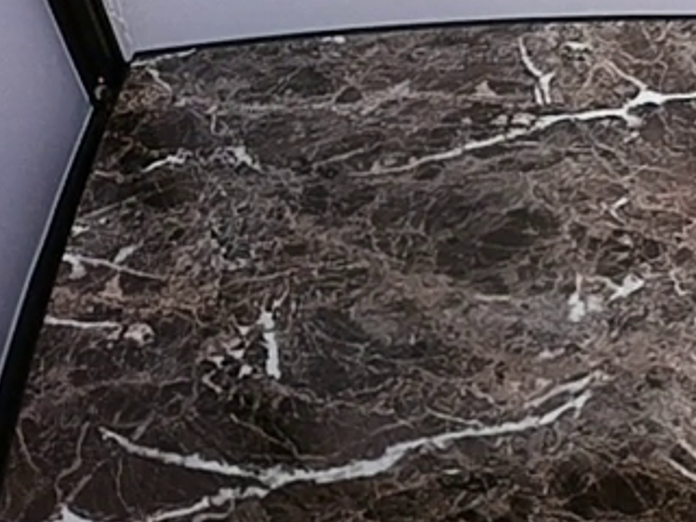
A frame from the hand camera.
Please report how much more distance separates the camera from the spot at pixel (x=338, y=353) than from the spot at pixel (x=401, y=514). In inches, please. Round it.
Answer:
2 inches
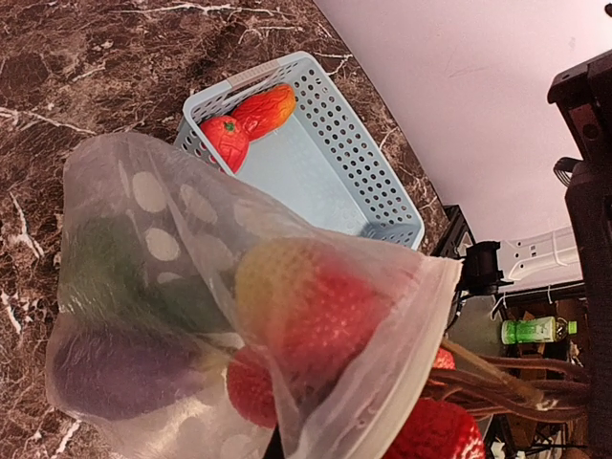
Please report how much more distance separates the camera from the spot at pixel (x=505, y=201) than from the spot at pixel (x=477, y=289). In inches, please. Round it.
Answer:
6 inches
